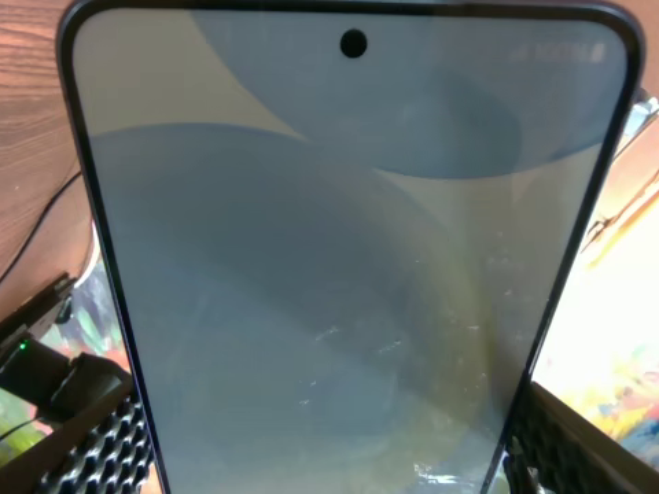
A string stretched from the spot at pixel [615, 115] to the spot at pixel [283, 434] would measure 77 mm.
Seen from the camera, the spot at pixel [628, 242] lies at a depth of 1034 mm.
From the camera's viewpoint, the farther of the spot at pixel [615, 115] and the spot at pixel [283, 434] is the spot at pixel [283, 434].
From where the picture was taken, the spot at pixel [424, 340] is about 77 mm away.
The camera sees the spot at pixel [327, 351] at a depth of 78 mm.
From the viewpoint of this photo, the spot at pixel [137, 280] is 72 mm away.
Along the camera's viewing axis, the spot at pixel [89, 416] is 73 mm out.
